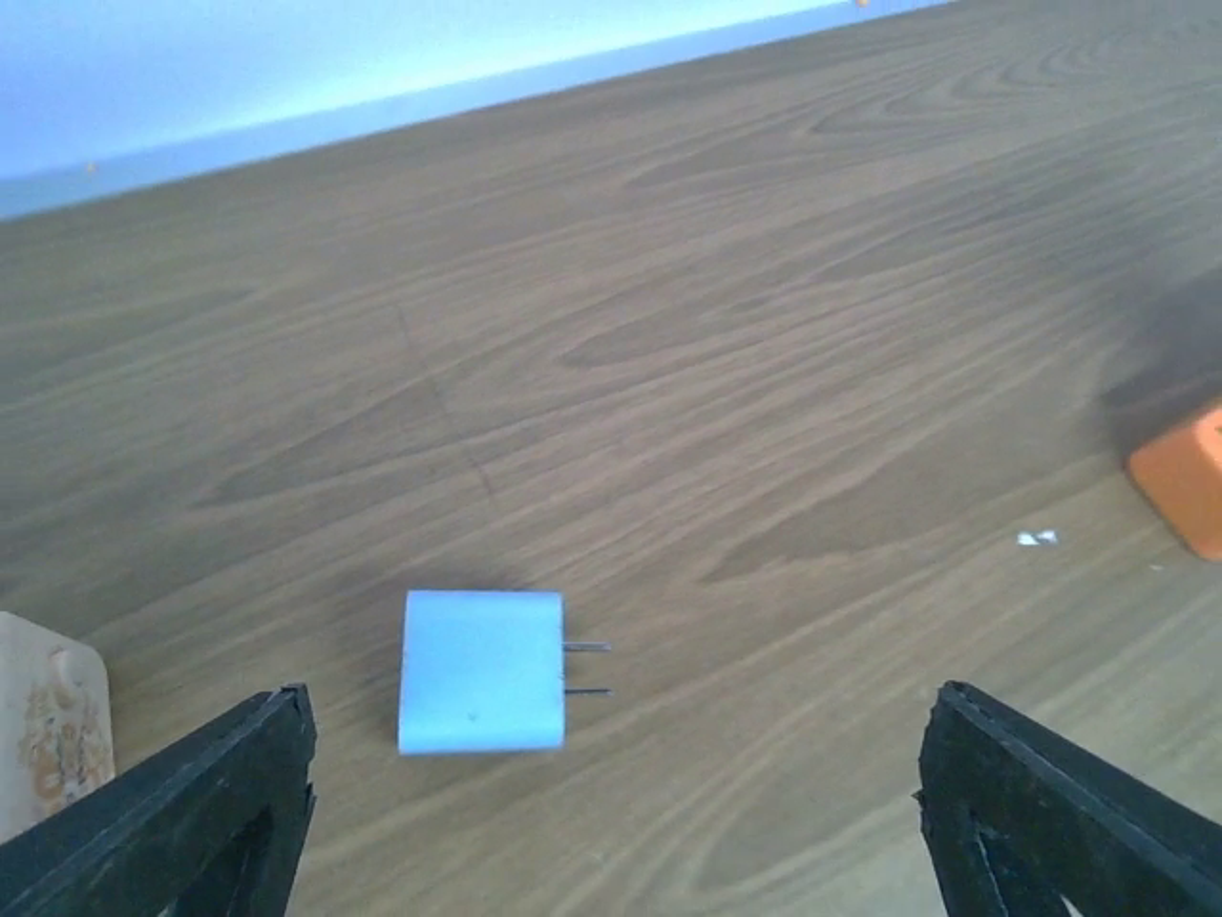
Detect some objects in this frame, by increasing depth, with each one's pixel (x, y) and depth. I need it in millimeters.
1. white patterned box: [56, 730]; 166 mm
2. light blue power adapter: [482, 671]; 195 mm
3. orange box: [1179, 470]; 277 mm

